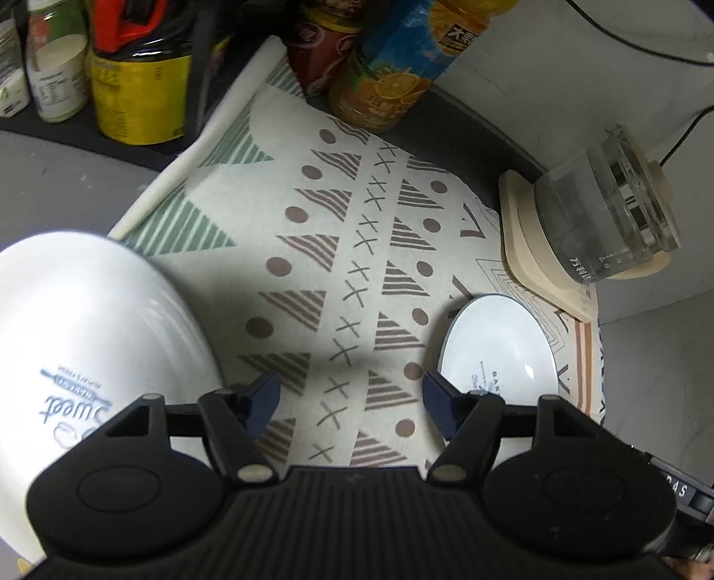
Prompt: between the red can at (321, 49) and the large white plate at (89, 335) which is further from camera
Format: JSON
Response: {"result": "red can"}

Prompt: camera to pixel (484, 444) longer than camera to the orange juice bottle at (402, 67)? Format: JSON
Response: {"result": false}

Prompt: Does the camera see pixel (140, 336) at a greater distance than pixel (118, 213)? Format: JSON
Response: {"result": false}

Prompt: How much larger is the depth of pixel (475, 245) than that of pixel (329, 462)? (Unit: inches) Format: JSON
Response: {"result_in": 4.4}

Prompt: Work out which of pixel (575, 387) and pixel (183, 522) is closer to the camera. Format: JSON
Response: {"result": "pixel (183, 522)"}

